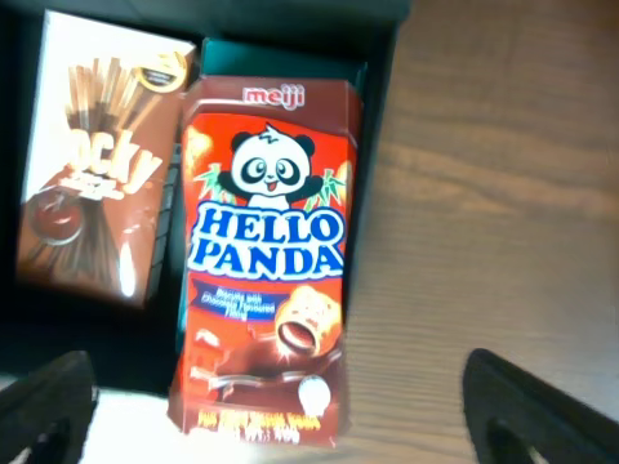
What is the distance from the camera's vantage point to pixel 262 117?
0.177 meters

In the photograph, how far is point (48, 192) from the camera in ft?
0.688

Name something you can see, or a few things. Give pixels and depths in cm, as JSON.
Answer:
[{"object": "Pocky box", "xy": [96, 168], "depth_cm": 20.9}, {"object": "Hello Panda box", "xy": [270, 245], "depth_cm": 18.0}]

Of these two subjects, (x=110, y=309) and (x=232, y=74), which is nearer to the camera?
(x=232, y=74)

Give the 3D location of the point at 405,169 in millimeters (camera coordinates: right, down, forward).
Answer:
(58, -38, 261)

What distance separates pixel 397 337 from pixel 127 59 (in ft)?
0.753

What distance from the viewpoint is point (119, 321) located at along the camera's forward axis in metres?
0.238

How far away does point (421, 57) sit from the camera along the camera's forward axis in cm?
25.0

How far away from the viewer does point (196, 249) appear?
178 mm

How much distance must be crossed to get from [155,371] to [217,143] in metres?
0.122

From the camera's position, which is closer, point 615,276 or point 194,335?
point 194,335

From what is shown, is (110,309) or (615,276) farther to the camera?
(615,276)

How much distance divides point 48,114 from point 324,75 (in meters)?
0.142

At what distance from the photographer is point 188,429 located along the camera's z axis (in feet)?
0.595

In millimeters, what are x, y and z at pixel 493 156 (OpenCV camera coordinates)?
(111, -46, 265)

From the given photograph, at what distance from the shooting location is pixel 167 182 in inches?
8.53

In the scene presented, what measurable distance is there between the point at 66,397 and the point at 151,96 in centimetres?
16.5

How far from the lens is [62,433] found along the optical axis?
81mm
